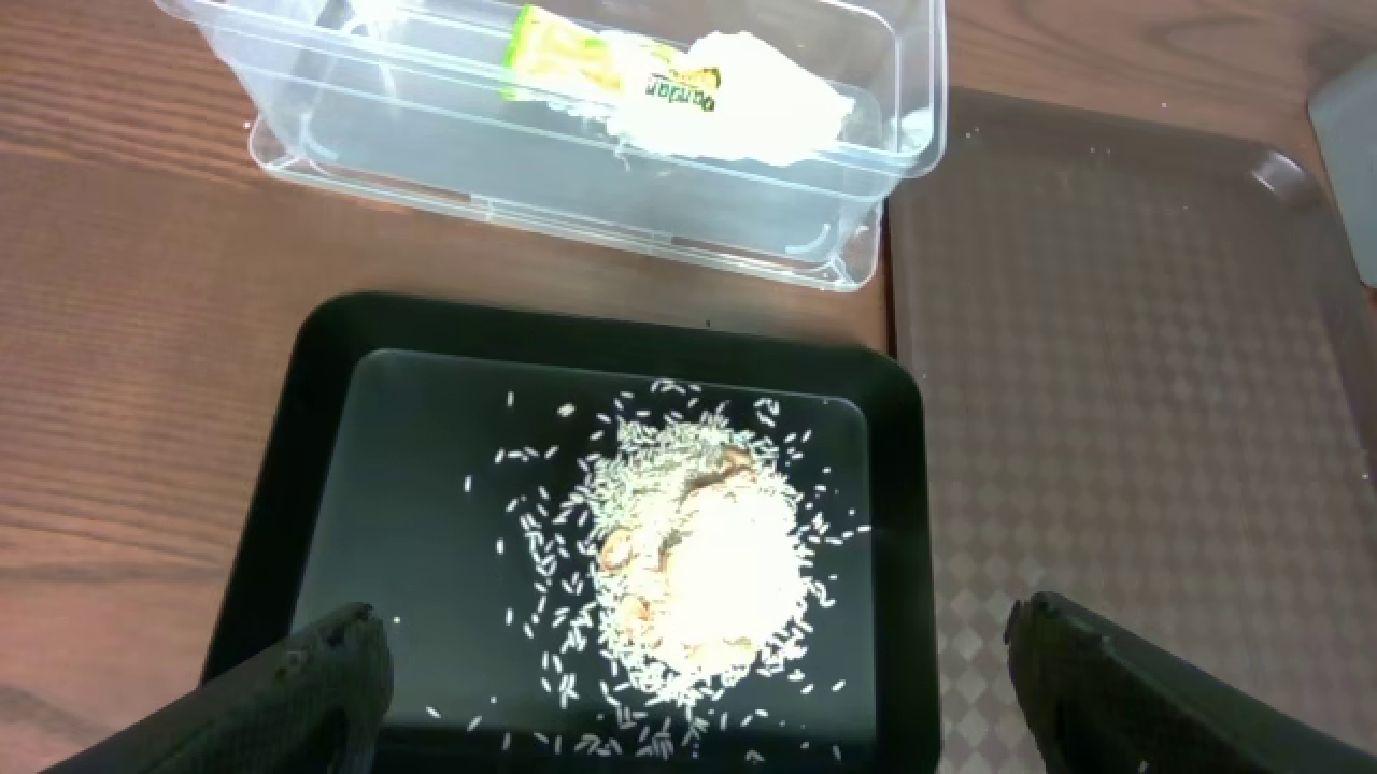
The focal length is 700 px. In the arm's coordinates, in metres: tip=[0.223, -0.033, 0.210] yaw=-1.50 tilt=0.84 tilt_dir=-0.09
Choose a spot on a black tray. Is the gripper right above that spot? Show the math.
Black tray: pixel (371, 529)
Going straight down, the gripper lands at: (598, 651)
Error right in the image ≈ -0.100 m
Error up in the image ≈ 0.047 m
Image right, in the arm's axes = (cos(yaw), sin(yaw)) = (cos(-1.50), sin(-1.50)) = (0.071, -0.997)
Image up, in the arm's axes = (-sin(yaw), cos(yaw)) = (0.997, 0.071)
Move = error right · image right + error up · image up = -0.100 · (0.071, -0.997) + 0.047 · (0.997, 0.071) = (0.040, 0.103) m
Target = tip + move = (0.223, -0.033) + (0.040, 0.103) = (0.263, 0.070) m
Distance to move = √(0.040² + 0.103²) = 0.110 m
Lined up (within 0.02 m)? 0.110 ≥ 0.02, so no
